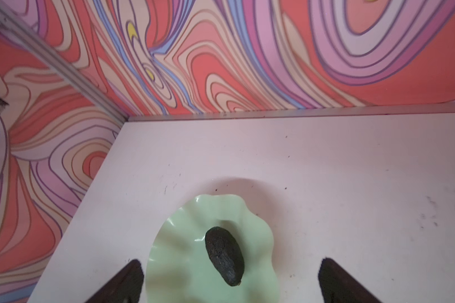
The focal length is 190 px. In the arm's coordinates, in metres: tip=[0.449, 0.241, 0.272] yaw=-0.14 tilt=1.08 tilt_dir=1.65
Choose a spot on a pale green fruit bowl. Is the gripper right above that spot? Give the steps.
Pale green fruit bowl: at (193, 302)
Going straight down, the gripper lands at: (288, 282)
Offset right in the picture ≈ -0.164 m
Offset up in the picture ≈ -0.025 m
Picture right, in the arm's axes = (cos(yaw), sin(yaw)) = (cos(-0.14), sin(-0.14)) = (0.990, -0.140)
Picture up, in the arm's axes = (-sin(yaw), cos(yaw)) = (0.140, 0.990)
Move = offset right * picture right + offset up * picture up = -0.164 * (0.990, -0.140) + (-0.025) * (0.140, 0.990) = (-0.166, -0.002) m
Target = tip + move = (0.449, 0.241) + (-0.166, -0.002) = (0.283, 0.239) m
Distance to move = sqrt((-0.166)^2 + (-0.002)^2) = 0.166 m
Lined up (within 0.02 m)? 0.166 >= 0.02, so no
